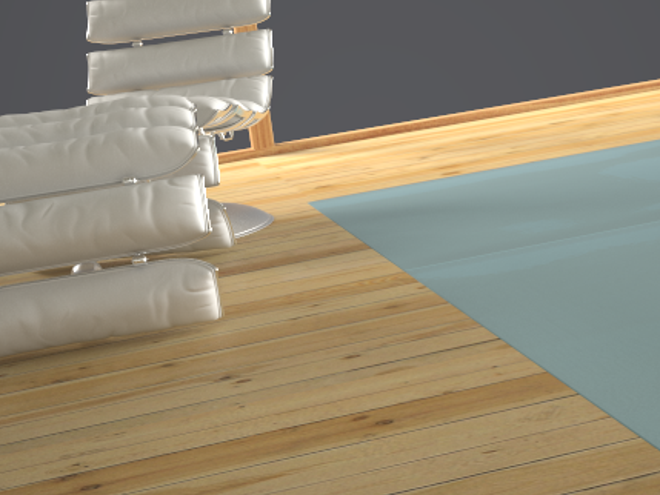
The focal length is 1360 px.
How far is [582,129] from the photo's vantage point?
4649mm

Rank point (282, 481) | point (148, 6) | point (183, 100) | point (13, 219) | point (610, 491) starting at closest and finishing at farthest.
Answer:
point (610, 491)
point (282, 481)
point (13, 219)
point (183, 100)
point (148, 6)

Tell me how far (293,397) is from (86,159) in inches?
30.5

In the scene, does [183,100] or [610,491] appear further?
[183,100]

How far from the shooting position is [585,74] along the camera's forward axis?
17.8 ft

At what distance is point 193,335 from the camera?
8.69 feet

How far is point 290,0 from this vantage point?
5.15 m

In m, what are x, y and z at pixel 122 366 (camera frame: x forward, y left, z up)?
(2.51, 0.37, -0.21)

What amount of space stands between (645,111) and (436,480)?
11.1 ft

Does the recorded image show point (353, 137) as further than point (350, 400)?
Yes

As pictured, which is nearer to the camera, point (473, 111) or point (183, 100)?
point (183, 100)

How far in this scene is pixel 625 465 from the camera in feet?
5.57

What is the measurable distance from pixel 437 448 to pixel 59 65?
11.4 ft

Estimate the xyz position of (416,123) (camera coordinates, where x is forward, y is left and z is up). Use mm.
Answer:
(5307, -337, 484)

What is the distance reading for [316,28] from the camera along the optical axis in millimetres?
5186

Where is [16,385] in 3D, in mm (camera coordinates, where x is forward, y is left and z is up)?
(2495, 558, -241)

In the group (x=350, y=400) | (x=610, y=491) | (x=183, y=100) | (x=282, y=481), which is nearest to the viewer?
(x=610, y=491)

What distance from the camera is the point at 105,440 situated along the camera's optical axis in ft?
6.91

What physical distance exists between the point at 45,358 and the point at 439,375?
2.82 feet

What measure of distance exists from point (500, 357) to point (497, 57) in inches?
130

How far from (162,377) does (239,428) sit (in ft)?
1.21

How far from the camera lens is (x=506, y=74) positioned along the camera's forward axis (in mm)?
5372

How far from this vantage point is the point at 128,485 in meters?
1.90
